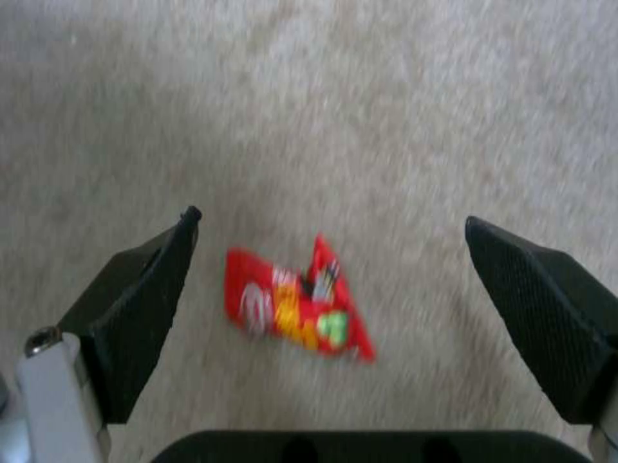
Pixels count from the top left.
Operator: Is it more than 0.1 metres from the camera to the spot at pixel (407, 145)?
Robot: yes
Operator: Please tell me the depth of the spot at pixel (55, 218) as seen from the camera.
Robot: roughly 0.164 metres
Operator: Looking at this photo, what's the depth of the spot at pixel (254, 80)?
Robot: roughly 0.192 metres
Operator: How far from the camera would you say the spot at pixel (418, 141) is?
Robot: roughly 0.178 metres
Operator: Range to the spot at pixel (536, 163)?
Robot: roughly 0.171 metres
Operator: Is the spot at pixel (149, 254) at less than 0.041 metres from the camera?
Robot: no
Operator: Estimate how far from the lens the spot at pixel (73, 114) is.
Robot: roughly 0.180 metres
